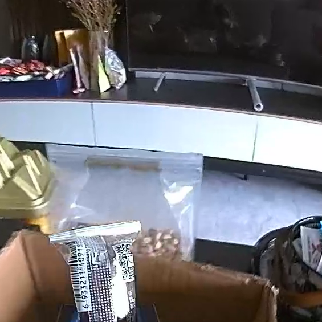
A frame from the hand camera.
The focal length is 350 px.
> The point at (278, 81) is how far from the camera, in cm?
Roughly 148.8 cm.
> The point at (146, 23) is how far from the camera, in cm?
Roughly 146.5 cm.
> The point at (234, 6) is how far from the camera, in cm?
Roughly 137.5 cm.
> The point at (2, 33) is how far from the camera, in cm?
Roughly 314.6 cm.
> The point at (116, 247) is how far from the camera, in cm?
Roughly 11.1 cm.
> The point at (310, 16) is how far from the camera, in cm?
Roughly 132.9 cm.
